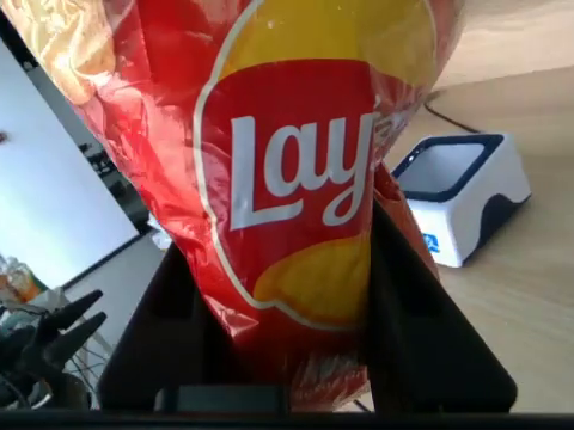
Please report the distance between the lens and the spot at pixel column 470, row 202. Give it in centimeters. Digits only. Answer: 29.1
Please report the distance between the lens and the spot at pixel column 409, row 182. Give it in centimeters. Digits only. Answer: 33.3
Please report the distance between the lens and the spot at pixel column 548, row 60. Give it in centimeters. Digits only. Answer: 53.5
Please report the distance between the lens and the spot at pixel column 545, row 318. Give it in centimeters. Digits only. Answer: 24.6
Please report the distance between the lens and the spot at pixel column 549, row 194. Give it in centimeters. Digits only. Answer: 33.6
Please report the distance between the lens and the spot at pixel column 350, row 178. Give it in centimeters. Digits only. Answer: 7.4
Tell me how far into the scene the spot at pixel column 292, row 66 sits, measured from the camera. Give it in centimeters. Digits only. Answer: 6.1
